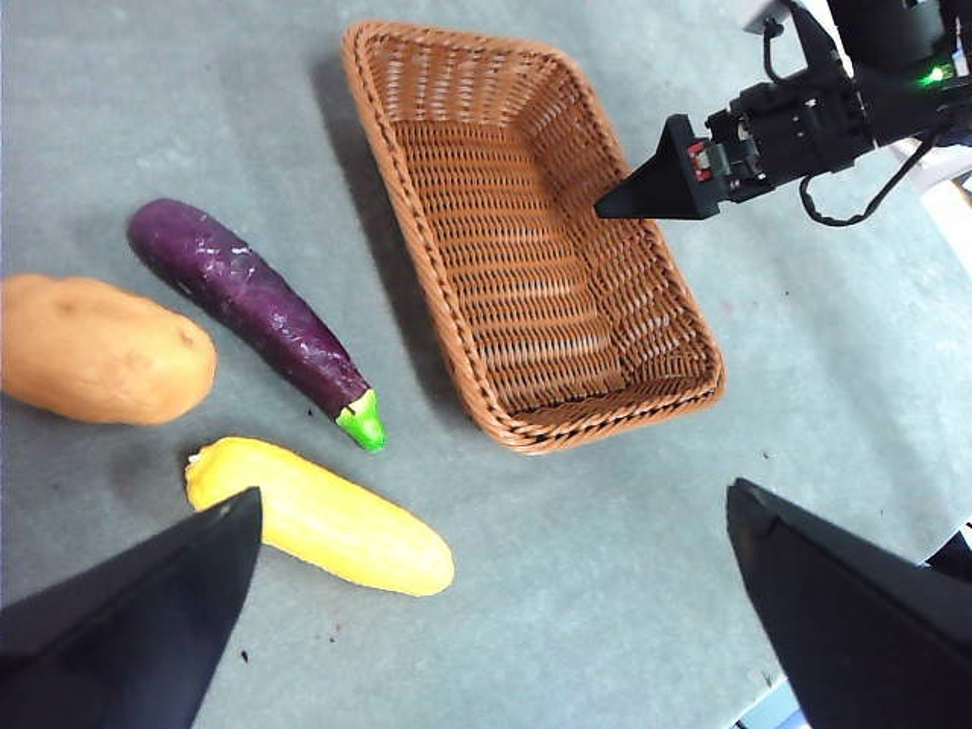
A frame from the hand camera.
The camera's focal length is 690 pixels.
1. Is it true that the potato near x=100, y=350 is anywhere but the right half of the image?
Yes.
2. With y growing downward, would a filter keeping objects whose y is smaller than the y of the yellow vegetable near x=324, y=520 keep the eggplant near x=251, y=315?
Yes.
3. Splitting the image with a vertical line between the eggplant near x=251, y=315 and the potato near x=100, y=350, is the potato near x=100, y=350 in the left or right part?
Left.
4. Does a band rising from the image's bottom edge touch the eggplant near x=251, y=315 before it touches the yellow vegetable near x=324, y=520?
No.
